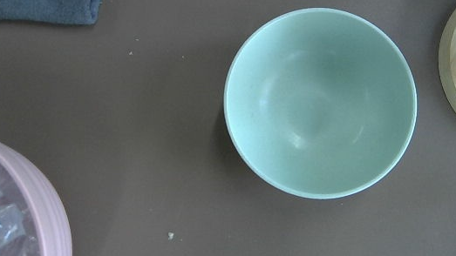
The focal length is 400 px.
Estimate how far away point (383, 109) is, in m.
0.303
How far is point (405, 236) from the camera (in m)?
0.318
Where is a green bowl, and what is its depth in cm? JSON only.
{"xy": [321, 97], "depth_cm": 33.1}
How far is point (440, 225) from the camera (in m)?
0.319
